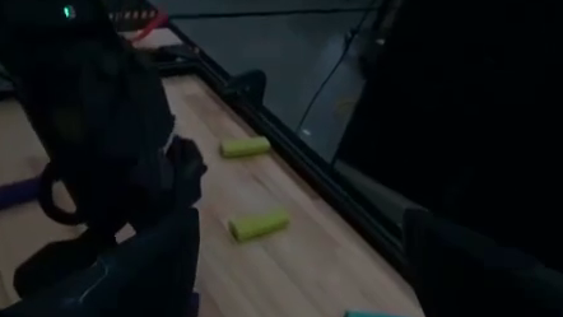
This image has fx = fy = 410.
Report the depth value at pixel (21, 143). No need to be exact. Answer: 52 cm.
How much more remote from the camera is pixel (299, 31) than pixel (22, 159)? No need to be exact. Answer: 286 cm.
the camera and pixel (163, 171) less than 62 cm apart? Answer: Yes.
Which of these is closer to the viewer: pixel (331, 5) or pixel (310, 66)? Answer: Pixel (310, 66).
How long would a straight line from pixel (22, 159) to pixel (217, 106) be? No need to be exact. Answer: 31 cm.
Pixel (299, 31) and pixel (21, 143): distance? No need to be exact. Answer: 305 cm.
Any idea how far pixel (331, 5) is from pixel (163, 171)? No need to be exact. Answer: 417 cm.
